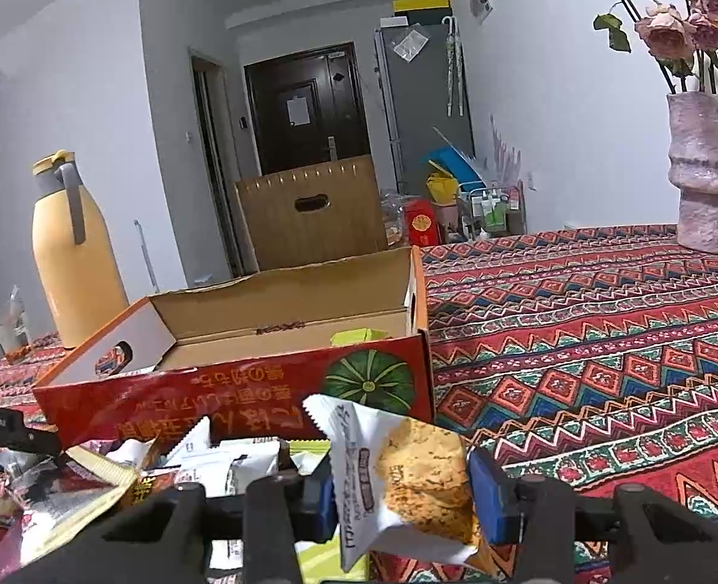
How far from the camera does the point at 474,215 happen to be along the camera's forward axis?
197.1 centimetres

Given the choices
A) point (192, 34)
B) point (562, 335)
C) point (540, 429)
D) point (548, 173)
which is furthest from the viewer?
point (192, 34)

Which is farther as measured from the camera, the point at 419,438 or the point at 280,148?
the point at 280,148

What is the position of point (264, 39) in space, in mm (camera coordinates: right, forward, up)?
(-1064, 4304, 2724)

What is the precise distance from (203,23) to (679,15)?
4131 millimetres

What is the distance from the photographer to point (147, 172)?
262.9 cm

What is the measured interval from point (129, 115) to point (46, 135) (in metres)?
0.723

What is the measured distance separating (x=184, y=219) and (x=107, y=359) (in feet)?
9.047

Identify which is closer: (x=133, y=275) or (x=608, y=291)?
(x=608, y=291)

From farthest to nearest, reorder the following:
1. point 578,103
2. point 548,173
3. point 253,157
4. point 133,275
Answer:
1. point 253,157
2. point 133,275
3. point 548,173
4. point 578,103

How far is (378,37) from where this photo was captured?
2.765 meters

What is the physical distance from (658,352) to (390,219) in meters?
1.761

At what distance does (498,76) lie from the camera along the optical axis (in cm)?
199.8

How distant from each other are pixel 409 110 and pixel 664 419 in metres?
2.975

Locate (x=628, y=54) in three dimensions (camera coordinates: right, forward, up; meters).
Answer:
(0.616, 0.846, 0.597)

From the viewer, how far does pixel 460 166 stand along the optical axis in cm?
260.2

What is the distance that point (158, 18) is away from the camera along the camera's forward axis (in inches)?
101.06

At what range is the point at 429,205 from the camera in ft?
6.456

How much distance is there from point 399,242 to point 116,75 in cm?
221.3

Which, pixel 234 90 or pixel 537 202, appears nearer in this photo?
pixel 537 202

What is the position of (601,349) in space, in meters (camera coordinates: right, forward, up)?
(0.196, 0.330, -0.043)

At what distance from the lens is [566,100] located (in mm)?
1290

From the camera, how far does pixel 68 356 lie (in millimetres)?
358
